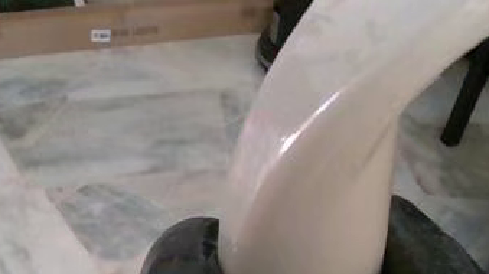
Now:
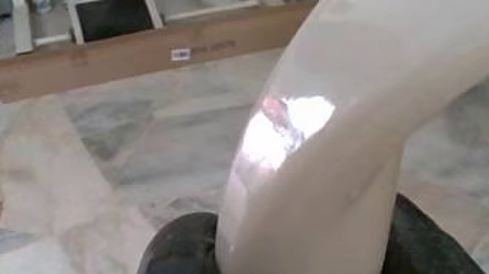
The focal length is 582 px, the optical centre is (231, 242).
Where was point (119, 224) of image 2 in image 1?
[23, 207]
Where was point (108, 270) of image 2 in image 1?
[9, 254]
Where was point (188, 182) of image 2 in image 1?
[99, 168]
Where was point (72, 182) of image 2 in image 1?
out of view
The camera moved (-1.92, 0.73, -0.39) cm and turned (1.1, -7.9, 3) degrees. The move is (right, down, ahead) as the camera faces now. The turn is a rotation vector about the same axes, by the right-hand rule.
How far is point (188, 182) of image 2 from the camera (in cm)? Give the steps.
Same point in image 1: (99, 168)
Lens distortion: small
With the camera's turn undone = (99, 168) rotated by (-1.1, 7.9, -3) degrees = (178, 186)
Disparity in x = 178 - 188 = -10 px
Pixels from centre = 178 - 231 = -53 px
Depth = (focal length * move right - pixels from centre * move ahead) / disparity = (582 * (-1.92) - (-53) * (-0.39)) / (-10) = (-1117.44 - 20.67) / (-10) = -1138.11 / (-10) = 113.8 cm
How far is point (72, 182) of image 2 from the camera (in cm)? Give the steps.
Same point in image 1: out of view, so can't triangulate
Estimated depth ~ 118.1 cm
